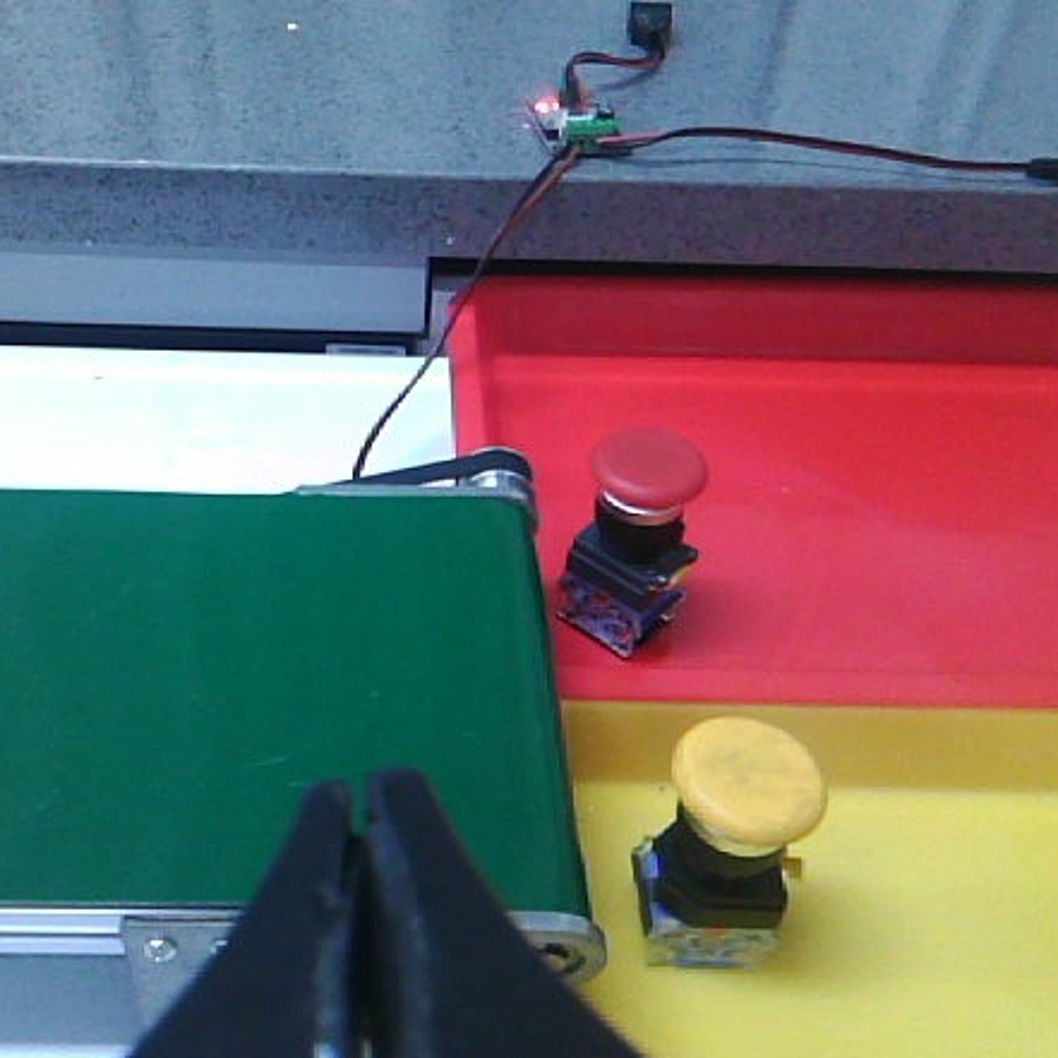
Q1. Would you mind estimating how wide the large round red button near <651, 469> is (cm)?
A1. 3.6 centimetres.

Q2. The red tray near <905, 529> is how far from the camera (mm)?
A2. 477 millimetres.

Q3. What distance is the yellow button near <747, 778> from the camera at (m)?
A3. 0.294 metres.

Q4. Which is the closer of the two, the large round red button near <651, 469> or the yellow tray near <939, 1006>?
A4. The yellow tray.

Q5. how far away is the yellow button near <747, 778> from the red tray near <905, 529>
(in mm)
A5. 230 millimetres.

